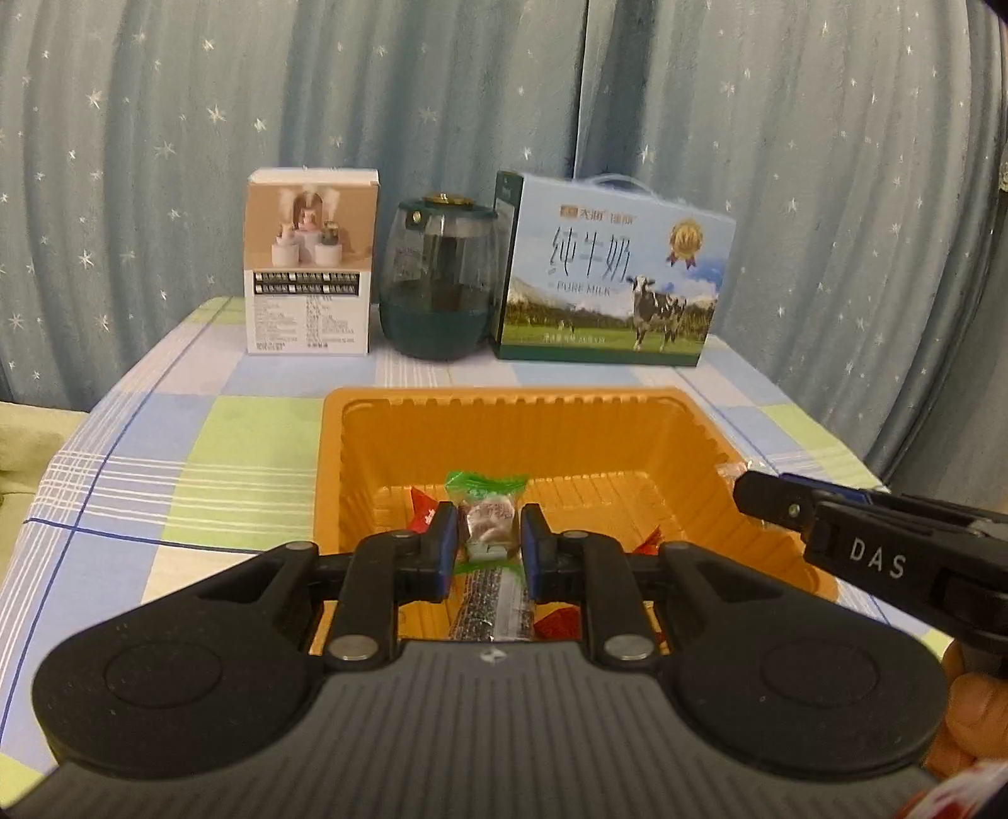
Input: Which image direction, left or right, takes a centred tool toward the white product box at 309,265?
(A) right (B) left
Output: B
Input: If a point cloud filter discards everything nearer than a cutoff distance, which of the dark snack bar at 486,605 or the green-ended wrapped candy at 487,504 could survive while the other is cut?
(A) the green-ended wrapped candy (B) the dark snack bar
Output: B
